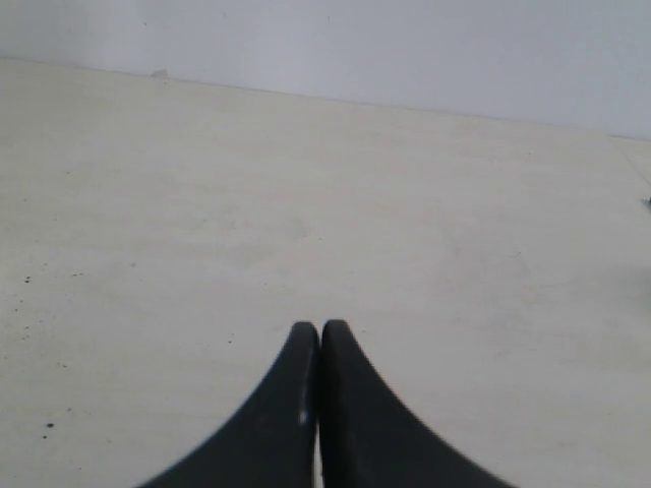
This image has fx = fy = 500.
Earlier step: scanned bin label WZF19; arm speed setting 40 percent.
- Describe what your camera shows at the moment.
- A pale, wood-toned flat surface fills most of the view, with small dark specks scattered mainly on its left side and a plain light wall behind it. Two dark gripper fingers point up from the bottom centre, close together. A small part of a dark greenish object just shows at the right edge.
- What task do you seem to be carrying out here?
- Unclear; no task is evident
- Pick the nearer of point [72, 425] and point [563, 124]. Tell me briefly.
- Point [72, 425].
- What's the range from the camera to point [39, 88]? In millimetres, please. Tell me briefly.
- It's 613 mm away.
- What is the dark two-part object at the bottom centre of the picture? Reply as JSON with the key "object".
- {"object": "gripper fingers"}
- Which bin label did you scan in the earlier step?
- WZF19
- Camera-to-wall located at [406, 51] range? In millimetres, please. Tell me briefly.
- 649 mm, roughly.
